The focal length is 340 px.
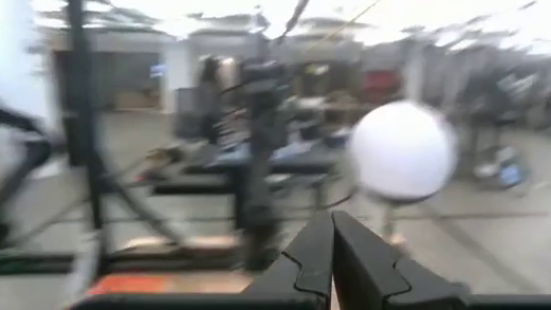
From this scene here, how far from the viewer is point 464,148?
4.05 meters

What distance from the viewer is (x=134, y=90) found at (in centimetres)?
404.0

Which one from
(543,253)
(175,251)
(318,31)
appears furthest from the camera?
(318,31)

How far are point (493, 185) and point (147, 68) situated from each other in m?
4.11

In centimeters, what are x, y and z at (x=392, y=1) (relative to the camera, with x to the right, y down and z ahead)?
(128.0, -166.7, 369.0)

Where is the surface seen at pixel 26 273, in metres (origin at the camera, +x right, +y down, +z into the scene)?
(-0.552, 0.265, 0.788)

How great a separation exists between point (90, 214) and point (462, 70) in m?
4.21

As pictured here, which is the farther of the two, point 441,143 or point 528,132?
point 528,132

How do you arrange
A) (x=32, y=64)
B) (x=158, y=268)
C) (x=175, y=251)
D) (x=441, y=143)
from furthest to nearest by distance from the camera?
(x=32, y=64)
(x=175, y=251)
(x=158, y=268)
(x=441, y=143)

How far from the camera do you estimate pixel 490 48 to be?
3802 millimetres

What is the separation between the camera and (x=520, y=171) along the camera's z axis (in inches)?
144.46

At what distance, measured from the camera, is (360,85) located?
389.7 cm

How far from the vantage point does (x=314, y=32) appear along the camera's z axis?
376.7 centimetres

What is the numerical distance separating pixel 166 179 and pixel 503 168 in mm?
3840

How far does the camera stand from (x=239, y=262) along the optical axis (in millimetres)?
821

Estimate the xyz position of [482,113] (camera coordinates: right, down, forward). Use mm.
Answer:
(2493, -497, 3964)

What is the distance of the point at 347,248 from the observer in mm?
81

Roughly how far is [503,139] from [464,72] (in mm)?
960

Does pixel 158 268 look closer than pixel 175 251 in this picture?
Yes

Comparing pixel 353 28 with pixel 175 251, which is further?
pixel 353 28

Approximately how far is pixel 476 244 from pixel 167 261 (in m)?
2.77

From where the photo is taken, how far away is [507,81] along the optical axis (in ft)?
12.67

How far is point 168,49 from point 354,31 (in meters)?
2.06
